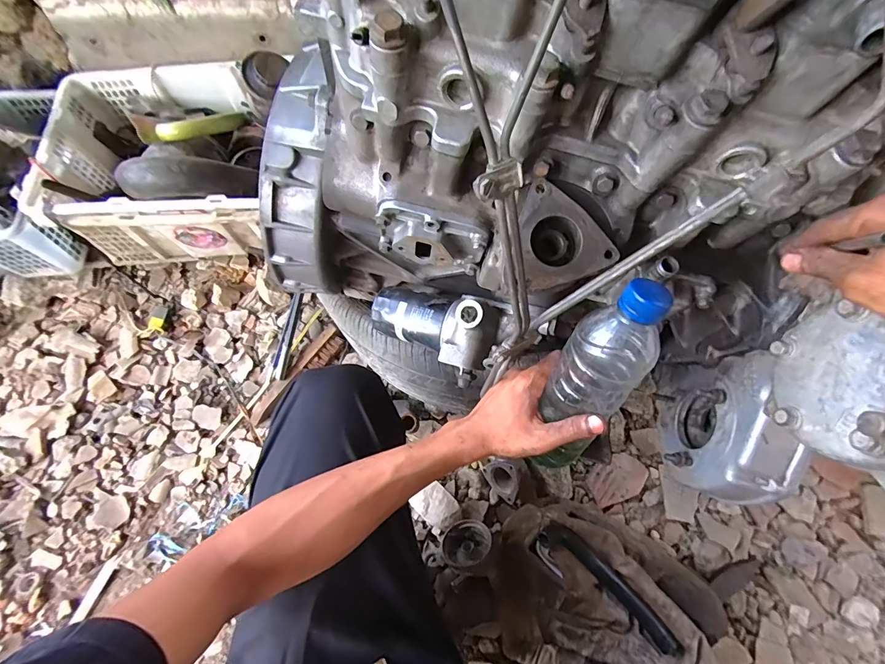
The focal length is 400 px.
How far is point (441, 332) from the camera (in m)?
0.470
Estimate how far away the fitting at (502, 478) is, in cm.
68.4
